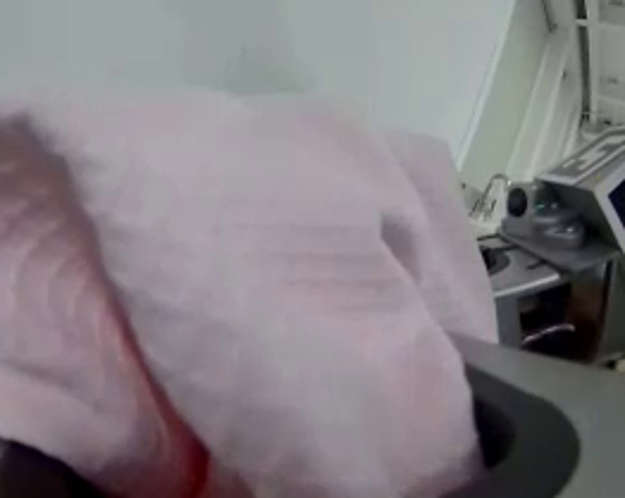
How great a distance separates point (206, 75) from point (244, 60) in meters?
0.08

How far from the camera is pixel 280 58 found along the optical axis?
2.021ft

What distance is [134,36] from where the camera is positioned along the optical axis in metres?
0.42

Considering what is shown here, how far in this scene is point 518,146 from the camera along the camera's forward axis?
2.63 metres

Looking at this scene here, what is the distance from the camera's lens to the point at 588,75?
9.452 feet

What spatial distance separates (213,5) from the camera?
47.9 centimetres

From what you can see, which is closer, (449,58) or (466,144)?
(449,58)

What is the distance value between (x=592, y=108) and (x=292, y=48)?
428.8 cm

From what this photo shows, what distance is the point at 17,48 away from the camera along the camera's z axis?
1.058ft

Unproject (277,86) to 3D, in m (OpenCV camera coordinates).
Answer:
(-0.063, -0.311, 0.642)

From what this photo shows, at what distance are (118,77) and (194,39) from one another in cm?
14.0

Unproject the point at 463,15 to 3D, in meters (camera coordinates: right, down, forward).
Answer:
(0.545, -0.772, 1.033)

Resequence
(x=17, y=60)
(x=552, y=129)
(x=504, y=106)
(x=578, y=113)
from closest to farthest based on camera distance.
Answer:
(x=17, y=60) < (x=504, y=106) < (x=552, y=129) < (x=578, y=113)

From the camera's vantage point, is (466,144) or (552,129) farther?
(552,129)

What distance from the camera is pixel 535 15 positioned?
192.4 centimetres

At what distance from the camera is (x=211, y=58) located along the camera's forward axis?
52.1 centimetres

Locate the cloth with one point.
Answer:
[211, 301]

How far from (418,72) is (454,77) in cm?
27.9
